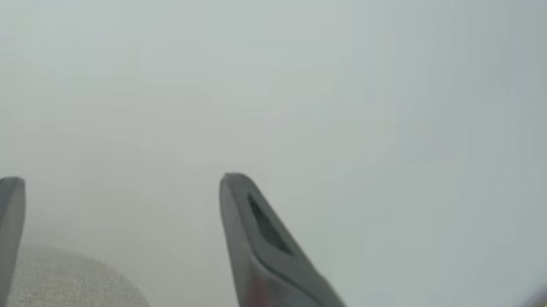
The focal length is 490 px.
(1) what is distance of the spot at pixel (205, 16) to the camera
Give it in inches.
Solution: 17.4 inches.
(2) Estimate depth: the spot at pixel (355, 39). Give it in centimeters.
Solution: 50.8 centimeters from the camera.
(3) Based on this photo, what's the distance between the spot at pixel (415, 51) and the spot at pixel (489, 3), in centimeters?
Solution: I'd say 7.5 centimeters.
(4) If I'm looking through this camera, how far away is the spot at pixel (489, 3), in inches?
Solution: 21.0 inches.
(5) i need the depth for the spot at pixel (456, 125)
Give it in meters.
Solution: Roughly 0.614 meters.
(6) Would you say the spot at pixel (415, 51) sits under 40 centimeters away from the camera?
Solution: Nope
